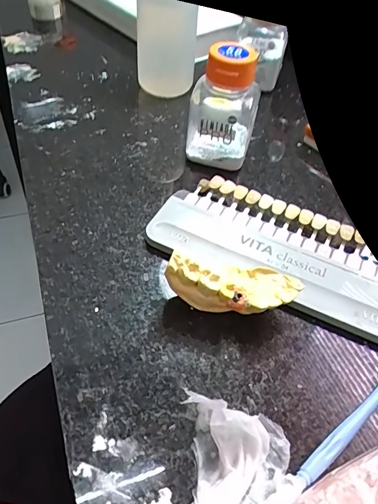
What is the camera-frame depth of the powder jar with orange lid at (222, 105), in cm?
26.2
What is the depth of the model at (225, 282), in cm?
19.2
